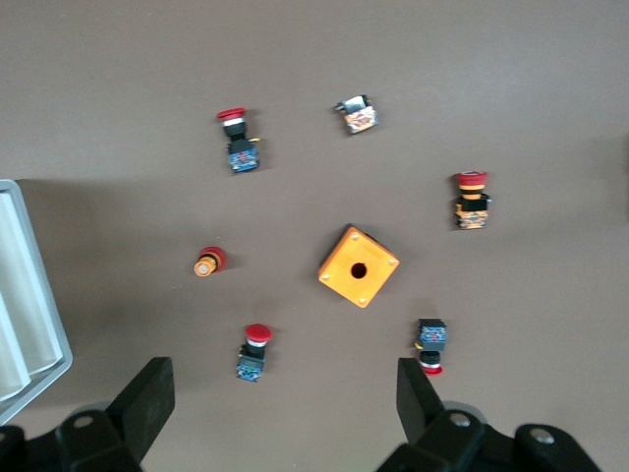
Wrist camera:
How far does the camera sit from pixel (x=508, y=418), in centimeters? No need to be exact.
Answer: 61 centimeters
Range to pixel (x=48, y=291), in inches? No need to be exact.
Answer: 22 inches
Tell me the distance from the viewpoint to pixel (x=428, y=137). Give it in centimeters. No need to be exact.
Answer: 51 centimeters
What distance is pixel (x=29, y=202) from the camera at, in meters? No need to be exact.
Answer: 0.53 meters
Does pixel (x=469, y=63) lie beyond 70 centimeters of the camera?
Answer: Nope
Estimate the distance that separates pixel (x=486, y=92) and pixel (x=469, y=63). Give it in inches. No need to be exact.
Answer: 2 inches
